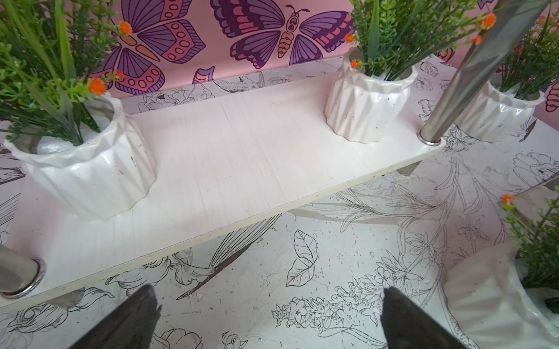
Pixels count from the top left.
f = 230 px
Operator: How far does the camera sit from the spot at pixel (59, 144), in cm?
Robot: 17.8 centimeters
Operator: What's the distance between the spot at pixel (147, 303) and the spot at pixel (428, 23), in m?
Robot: 0.274 meters
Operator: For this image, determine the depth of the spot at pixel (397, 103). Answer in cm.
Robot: 26.4 centimeters
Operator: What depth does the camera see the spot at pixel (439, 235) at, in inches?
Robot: 12.2 inches
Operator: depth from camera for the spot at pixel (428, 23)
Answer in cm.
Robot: 20.1 centimeters
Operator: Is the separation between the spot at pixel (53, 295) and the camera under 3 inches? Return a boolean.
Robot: False
